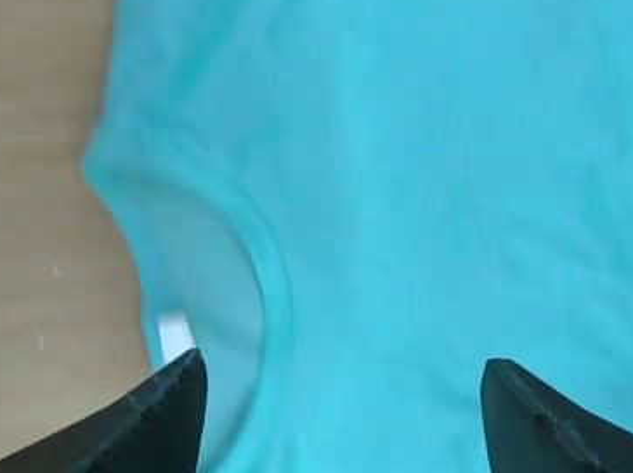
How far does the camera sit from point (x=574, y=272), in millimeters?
363 mm
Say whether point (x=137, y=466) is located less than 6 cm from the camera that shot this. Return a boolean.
False
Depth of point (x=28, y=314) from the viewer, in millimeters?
348 mm
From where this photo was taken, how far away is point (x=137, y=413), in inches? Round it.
4 in
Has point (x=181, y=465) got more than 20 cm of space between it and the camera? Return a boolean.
False
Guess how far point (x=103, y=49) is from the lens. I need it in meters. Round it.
0.35 m
